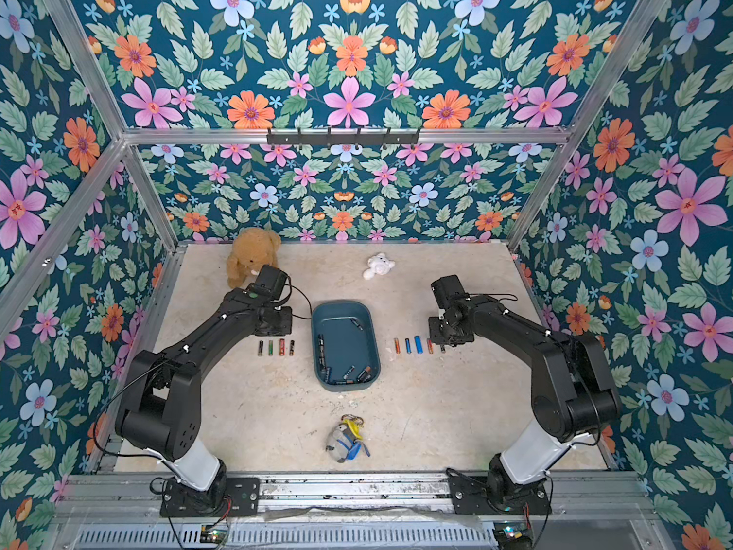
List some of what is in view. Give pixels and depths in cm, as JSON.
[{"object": "teal plastic storage box", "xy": [346, 346], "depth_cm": 97.5}, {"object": "small white plush bunny", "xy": [378, 264], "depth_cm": 111.9}]
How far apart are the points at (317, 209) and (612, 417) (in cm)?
89.7
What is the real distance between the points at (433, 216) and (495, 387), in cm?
56.3
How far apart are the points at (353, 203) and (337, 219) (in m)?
0.081
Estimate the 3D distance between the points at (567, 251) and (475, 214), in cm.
28.9
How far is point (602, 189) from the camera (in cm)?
87.4
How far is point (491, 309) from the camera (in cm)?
65.9
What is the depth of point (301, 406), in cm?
88.4
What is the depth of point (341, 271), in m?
1.151
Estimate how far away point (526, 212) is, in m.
1.148
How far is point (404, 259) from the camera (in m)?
1.186
